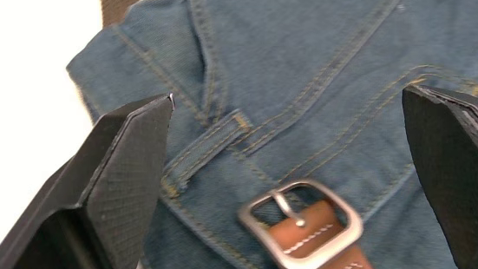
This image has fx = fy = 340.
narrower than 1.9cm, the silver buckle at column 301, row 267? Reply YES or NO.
NO
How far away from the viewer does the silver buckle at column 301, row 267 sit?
Roughly 13.4cm from the viewpoint.
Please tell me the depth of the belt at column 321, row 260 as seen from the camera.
Close to 13.5cm.
